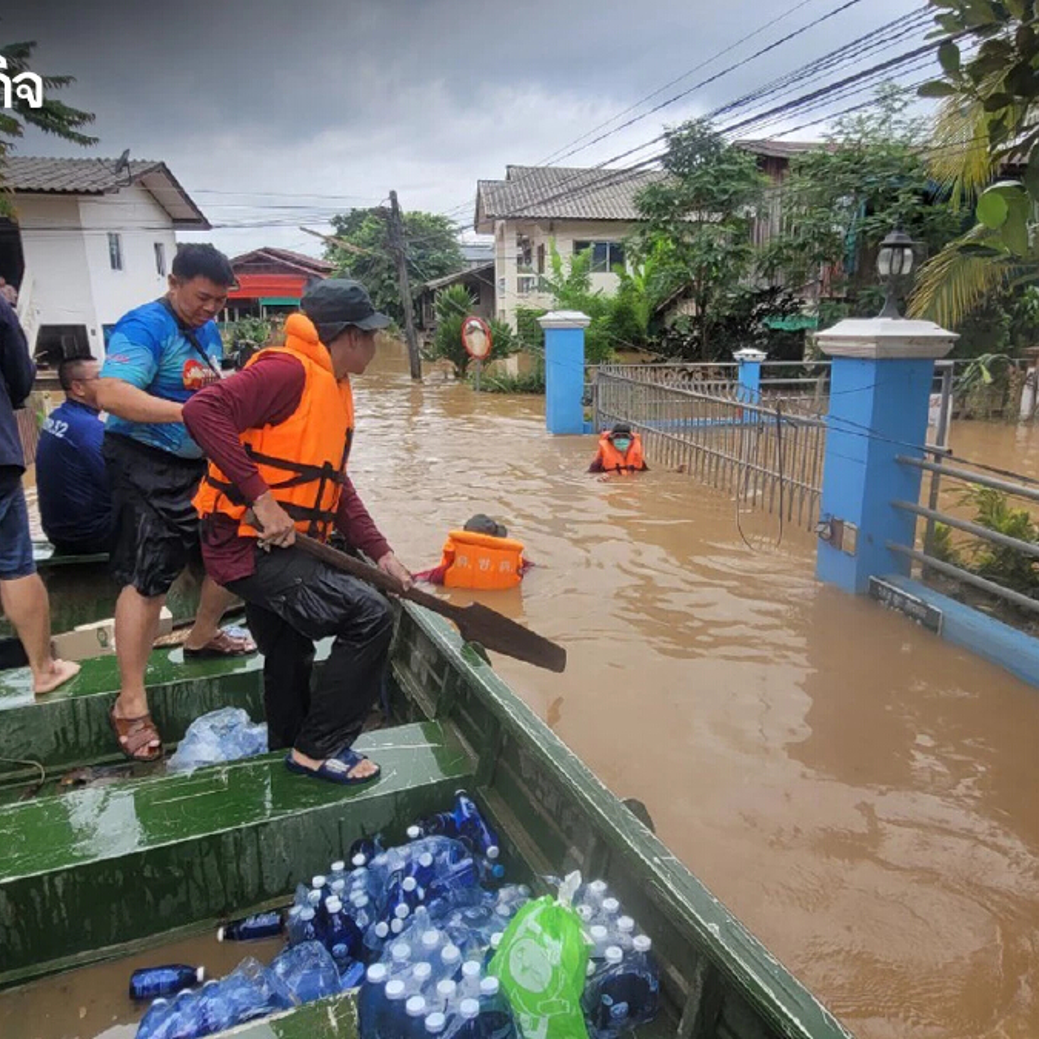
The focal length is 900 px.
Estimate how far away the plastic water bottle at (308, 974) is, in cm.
200.8
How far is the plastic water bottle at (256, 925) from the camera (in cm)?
230.3
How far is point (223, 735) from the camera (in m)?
3.09
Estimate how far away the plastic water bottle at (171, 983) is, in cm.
208.0
